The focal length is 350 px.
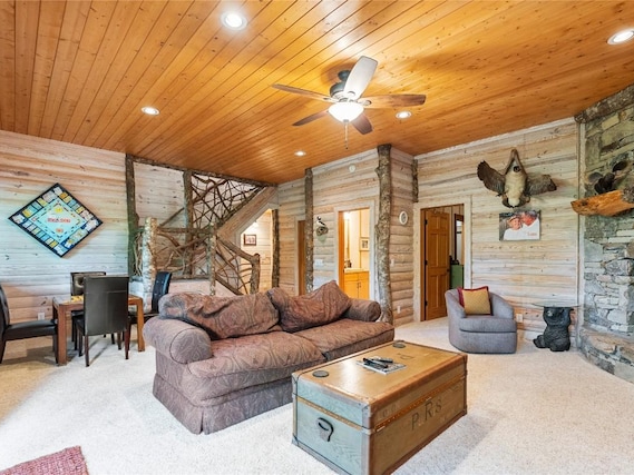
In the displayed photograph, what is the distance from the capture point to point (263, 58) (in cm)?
295

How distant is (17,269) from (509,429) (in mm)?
6280

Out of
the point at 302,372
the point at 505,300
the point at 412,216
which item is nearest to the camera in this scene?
the point at 302,372

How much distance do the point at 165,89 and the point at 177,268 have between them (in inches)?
142

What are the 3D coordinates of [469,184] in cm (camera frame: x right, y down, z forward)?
(237, -83, 534)

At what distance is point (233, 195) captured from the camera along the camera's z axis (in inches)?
312

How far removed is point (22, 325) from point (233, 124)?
3.25 meters

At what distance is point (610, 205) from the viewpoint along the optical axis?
3551mm

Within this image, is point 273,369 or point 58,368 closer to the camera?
point 273,369

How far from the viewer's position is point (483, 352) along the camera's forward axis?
4.10 metres

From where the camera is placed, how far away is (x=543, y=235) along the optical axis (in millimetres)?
4632

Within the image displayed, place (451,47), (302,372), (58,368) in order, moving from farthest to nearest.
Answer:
(58,368) → (451,47) → (302,372)

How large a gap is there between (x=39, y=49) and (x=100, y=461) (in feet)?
10.4

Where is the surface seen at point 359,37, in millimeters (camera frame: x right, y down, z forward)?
(324, -1527, 2635)

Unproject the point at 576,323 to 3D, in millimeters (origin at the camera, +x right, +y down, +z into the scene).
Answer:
(3251, 1074, 4298)

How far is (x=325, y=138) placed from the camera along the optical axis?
5.11 meters

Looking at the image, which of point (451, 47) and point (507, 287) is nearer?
point (451, 47)

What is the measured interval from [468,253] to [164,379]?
14.8ft

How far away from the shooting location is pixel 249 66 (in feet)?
10.1

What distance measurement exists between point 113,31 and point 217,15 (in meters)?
0.88

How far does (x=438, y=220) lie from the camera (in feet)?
21.5

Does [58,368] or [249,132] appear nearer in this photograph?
[58,368]

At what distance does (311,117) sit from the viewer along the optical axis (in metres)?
3.37
